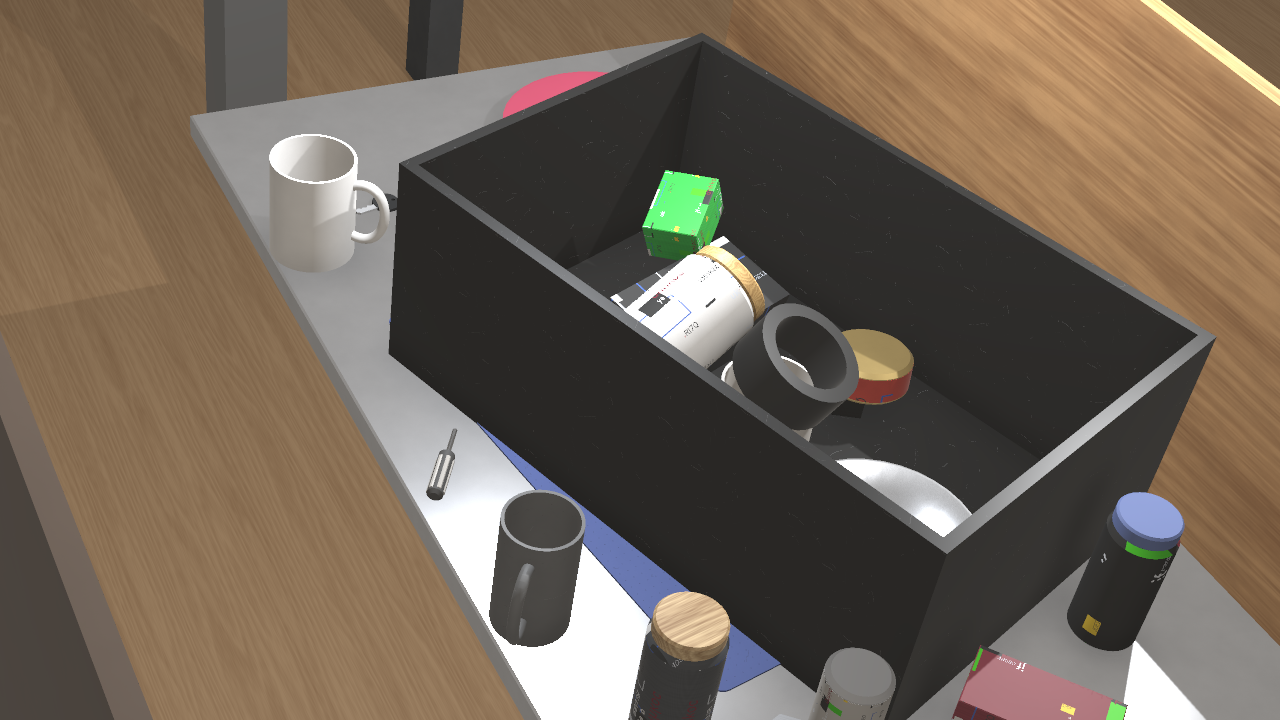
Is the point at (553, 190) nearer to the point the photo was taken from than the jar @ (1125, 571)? nope
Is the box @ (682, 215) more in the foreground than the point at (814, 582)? nope
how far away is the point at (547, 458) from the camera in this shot 1.58 meters
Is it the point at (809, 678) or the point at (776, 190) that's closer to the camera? the point at (809, 678)
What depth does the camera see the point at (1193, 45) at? 1.58 meters
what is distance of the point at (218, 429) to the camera 2.69 meters
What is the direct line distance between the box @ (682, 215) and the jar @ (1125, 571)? 0.54 meters
